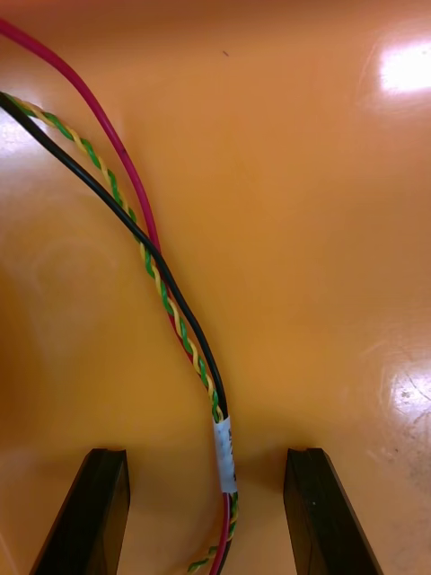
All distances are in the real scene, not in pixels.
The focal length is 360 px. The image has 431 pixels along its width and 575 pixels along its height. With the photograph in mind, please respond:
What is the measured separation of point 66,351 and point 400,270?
0.282ft

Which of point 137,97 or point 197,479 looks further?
point 197,479

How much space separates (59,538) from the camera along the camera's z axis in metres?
0.073

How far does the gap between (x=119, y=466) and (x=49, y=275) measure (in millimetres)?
53

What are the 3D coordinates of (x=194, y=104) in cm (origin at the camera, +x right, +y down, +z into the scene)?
(-0.3, -3.9, 7.5)

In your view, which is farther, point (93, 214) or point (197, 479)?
point (197, 479)

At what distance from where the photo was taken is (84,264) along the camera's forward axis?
8.5 centimetres

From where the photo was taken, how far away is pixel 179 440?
0.100 metres

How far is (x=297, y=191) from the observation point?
8.0cm

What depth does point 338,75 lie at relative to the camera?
0.241ft

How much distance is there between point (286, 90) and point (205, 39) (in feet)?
0.064

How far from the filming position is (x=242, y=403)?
96 mm

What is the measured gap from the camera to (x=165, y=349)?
0.092 meters

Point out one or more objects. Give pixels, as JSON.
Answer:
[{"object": "cables", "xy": [181, 301]}]

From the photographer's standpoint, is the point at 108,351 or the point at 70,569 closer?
the point at 70,569

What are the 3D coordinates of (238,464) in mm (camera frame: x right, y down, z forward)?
(9, 51, 102)

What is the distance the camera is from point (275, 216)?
8.2 centimetres

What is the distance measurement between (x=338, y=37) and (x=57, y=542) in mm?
118
